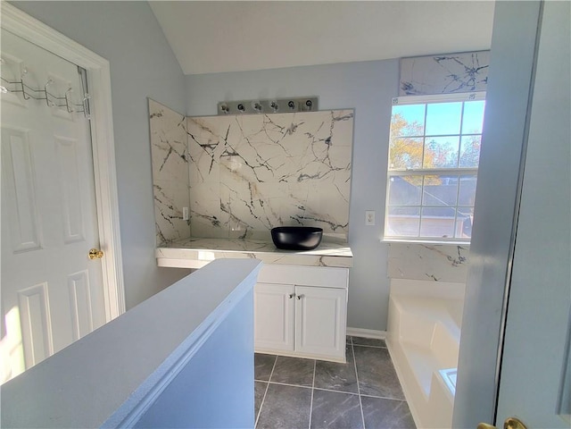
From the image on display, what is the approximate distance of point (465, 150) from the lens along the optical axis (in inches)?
75.9

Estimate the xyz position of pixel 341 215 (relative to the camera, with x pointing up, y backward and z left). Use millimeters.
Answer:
(-12, -2094, -503)

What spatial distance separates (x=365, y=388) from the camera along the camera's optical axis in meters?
1.57

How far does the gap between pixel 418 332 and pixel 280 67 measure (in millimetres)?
2440

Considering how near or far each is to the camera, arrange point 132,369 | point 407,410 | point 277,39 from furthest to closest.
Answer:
point 277,39 > point 407,410 > point 132,369

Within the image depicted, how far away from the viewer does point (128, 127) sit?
1.54 meters

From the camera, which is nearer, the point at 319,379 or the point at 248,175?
the point at 319,379

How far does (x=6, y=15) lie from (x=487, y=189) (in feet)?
5.86

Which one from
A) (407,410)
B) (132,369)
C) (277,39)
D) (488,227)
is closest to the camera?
(132,369)

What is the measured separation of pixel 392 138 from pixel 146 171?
2015 mm

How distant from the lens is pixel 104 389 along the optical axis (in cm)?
34

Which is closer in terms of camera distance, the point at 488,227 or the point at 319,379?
the point at 488,227

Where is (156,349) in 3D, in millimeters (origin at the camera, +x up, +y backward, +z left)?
(-247, -425, 236)

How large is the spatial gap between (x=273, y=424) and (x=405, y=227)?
68.8 inches

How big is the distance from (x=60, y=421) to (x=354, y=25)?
2.32 metres

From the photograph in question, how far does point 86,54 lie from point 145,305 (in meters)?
1.47

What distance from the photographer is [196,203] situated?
7.54 ft

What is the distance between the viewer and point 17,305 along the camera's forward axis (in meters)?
1.01

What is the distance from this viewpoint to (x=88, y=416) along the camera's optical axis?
0.30 m

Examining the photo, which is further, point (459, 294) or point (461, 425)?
point (459, 294)

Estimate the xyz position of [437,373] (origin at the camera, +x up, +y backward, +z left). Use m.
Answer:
(-0.82, -1.20, -0.79)

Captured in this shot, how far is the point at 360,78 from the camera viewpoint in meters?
1.95

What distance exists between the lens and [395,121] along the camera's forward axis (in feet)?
6.57
